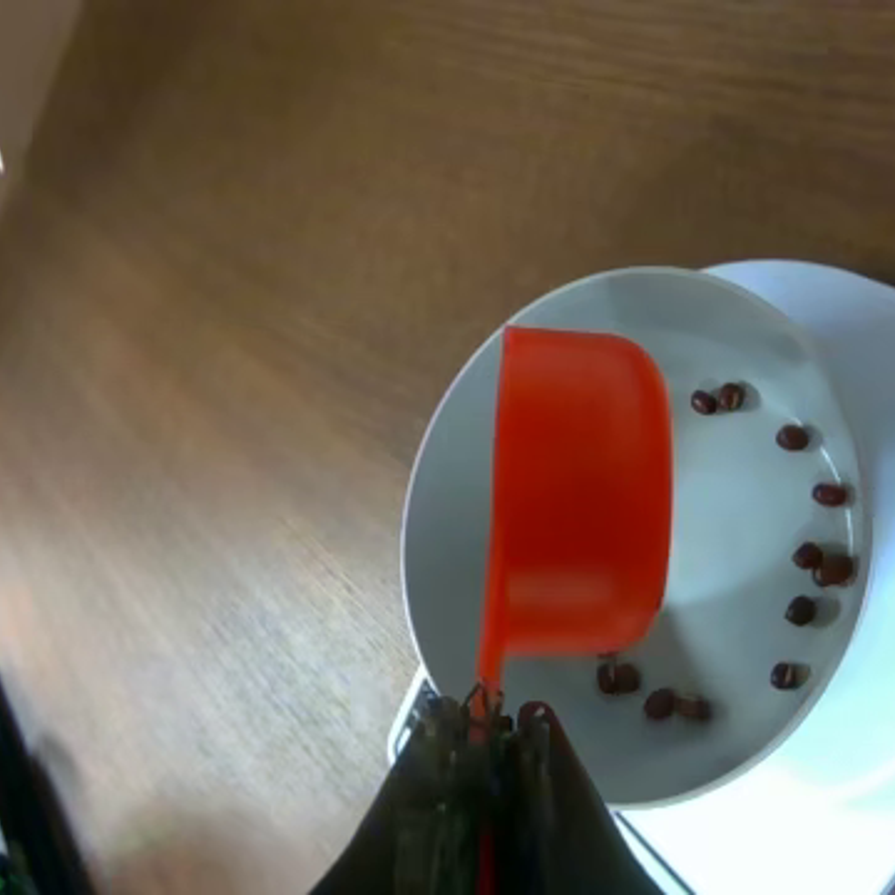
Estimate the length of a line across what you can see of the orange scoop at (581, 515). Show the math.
Real size ≈ 2.4 cm
Endpoints: (494, 509), (670, 522)
Size in pixels = √((670 − 494)² + (522 − 509)²) = 176 px
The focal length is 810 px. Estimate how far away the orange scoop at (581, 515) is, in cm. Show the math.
Distance from the camera = focal length × real size ÷ size in pixels = 810 × 2.4 ÷ 176 = 11.0 cm
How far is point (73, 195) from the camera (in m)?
0.67
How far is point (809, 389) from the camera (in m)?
0.19
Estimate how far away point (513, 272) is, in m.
0.33
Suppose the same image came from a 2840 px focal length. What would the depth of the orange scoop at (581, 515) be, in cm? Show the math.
Distance from the camera = focal length × real size ÷ size in pixels = 2840 × 2.4 ÷ 176 = 38.7 cm
